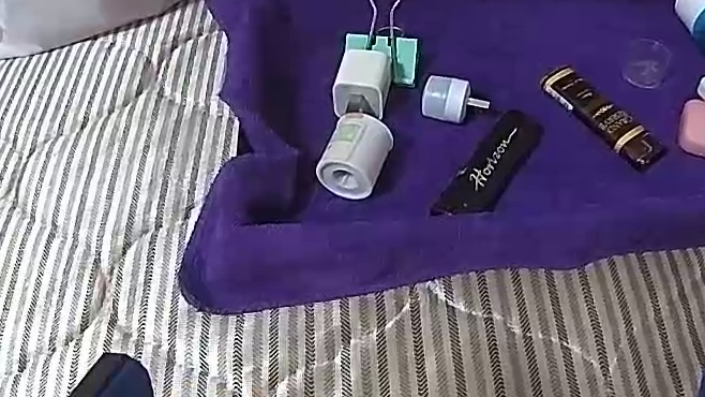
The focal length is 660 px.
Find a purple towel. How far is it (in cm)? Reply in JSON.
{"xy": [498, 19], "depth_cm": 41.1}
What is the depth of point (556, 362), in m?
0.27
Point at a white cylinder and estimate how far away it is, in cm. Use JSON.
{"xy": [349, 165], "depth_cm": 29.8}
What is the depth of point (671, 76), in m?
0.39
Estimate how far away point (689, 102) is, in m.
0.35
